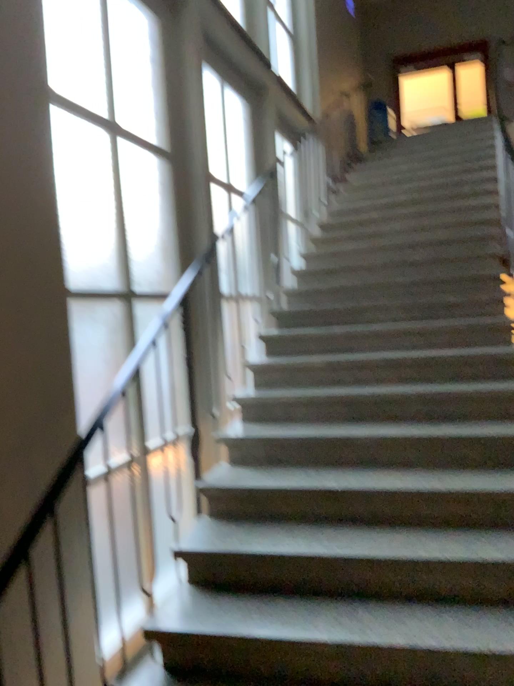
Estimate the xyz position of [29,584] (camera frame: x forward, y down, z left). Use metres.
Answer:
(1.85, 0.80, 0.73)

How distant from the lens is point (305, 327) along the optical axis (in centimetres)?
394

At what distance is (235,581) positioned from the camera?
2.30 metres

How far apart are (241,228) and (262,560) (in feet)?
7.81

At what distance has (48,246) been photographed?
2.11 metres

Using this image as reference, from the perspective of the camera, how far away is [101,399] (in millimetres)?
2662

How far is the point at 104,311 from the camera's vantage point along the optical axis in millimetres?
2906

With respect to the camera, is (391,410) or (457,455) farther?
(391,410)

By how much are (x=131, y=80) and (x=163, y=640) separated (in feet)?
10.2

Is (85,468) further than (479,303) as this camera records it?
No

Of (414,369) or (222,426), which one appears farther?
(222,426)

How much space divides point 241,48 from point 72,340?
2.91 metres

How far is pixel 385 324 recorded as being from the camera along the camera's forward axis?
3.67 meters

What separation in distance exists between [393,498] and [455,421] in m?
0.59

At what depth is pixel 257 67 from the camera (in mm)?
4727

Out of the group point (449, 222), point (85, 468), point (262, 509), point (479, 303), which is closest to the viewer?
point (85, 468)

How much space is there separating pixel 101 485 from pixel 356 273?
2.88 metres

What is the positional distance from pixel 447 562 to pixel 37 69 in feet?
7.61

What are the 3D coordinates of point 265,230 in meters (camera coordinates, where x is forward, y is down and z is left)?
(4.67, -0.85, -0.07)

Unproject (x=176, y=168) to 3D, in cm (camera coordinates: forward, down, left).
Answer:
(370, -107, 51)

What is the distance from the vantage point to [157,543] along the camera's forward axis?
109 inches

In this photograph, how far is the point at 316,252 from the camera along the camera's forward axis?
496 centimetres

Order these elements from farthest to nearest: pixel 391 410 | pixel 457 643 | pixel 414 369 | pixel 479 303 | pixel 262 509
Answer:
pixel 479 303
pixel 414 369
pixel 391 410
pixel 262 509
pixel 457 643
